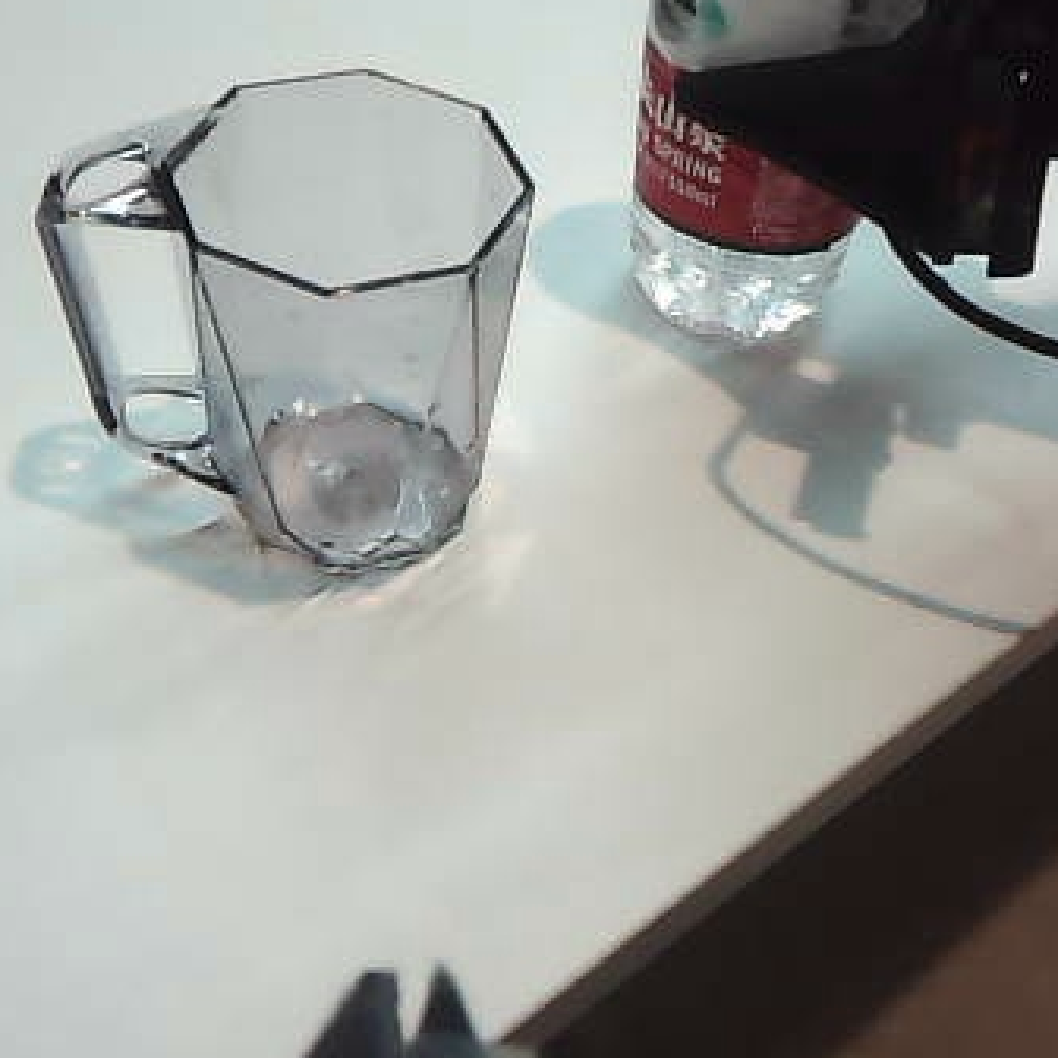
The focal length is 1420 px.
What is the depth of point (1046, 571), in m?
0.387
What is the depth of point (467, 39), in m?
0.545
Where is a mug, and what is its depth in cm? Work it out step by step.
Position in the image: (335, 218)
Endpoints: (52, 262), (501, 349)
Span in pixels = sqrt((501 - 52)^2 + (349 - 262)^2) = 457 px
True span ≈ 10.3 cm
Depth = focal length * true span / span in pixels = 1420 * 10.3 / 457 = 32.0 cm
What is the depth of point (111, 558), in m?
0.364
